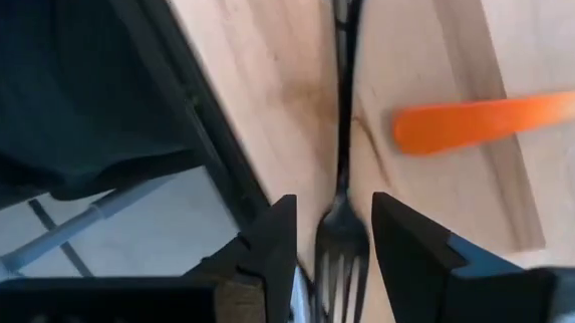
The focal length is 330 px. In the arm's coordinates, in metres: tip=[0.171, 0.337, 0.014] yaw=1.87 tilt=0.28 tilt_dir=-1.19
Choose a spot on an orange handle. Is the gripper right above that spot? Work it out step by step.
Orange handle: pixel (435, 127)
Spot straight below the gripper: (345, 180)
Offset right in the image ~ 0.029 m
Offset up in the image ~ 0.024 m
Image right, in the arm's axes = (cos(yaw), sin(yaw)) = (cos(1.87), sin(1.87)) = (-0.295, 0.956)
Image up, in the arm's axes = (-sin(yaw), cos(yaw)) = (-0.956, -0.295)
Move = offset right * image right + offset up * image up = 0.029 * (-0.295, 0.956) + 0.024 * (-0.956, -0.295) = (-0.031, 0.021) m
New position = tip + move = (0.171, 0.337) + (-0.031, 0.021) = (0.140, 0.358) m
Length of the move = sqrt((-0.031)**2 + 0.021**2) = 0.037 m
Lined up (within 0.02 m)? 0.037 >= 0.02, so no
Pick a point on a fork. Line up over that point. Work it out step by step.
Fork: pixel (341, 232)
Spot straight below the gripper: (345, 180)
Offset right in the image ~ 0.000 m
Offset up in the image ~ -0.024 m
Image right, in the arm's axes = (cos(yaw), sin(yaw)) = (cos(1.87), sin(1.87)) = (-0.295, 0.956)
Image up, in the arm's axes = (-sin(yaw), cos(yaw)) = (-0.956, -0.295)
Move = offset right * image right + offset up * image up = 0.000 * (-0.295, 0.956) + (-0.024) * (-0.956, -0.295) = (0.023, 0.007) m
New position = tip + move = (0.171, 0.337) + (0.023, 0.007) = (0.194, 0.344) m
Length of the move = sqrt(0.023**2 + 0.007**2) = 0.024 m
Lined up before moving (within 0.02 m)? 0.024 >= 0.02, so no
